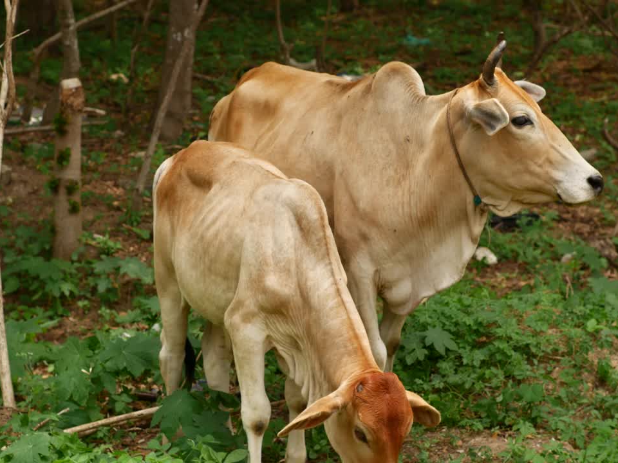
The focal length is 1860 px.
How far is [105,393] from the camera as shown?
11919 mm

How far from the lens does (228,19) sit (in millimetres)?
32662

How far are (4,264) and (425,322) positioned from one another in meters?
4.94

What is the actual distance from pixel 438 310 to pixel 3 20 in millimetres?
20066

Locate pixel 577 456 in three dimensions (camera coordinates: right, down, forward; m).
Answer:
(1.48, 1.24, 10.25)

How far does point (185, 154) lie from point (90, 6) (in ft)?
84.0

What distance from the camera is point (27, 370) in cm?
1248

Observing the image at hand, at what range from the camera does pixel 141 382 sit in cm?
1262

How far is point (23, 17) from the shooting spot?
29830 mm

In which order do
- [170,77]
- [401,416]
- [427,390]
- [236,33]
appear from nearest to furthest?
[401,416] < [427,390] < [170,77] < [236,33]

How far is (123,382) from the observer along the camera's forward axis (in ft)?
40.8

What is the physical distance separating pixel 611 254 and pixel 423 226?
7.24m

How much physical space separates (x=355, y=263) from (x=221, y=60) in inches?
677

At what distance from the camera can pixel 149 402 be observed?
39.0 feet

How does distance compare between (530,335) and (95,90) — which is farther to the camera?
(95,90)

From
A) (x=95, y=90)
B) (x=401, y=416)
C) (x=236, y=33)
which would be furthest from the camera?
(x=236, y=33)

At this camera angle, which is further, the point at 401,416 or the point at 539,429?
the point at 539,429

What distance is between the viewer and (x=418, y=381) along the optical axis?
1198cm

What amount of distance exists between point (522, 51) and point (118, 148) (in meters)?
9.49

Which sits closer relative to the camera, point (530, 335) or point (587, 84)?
point (530, 335)

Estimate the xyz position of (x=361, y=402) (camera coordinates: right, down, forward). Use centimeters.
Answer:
(20, 66, 723)

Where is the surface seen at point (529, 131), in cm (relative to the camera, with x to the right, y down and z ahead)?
(117, -53, 986)

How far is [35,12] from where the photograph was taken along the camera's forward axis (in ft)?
96.3
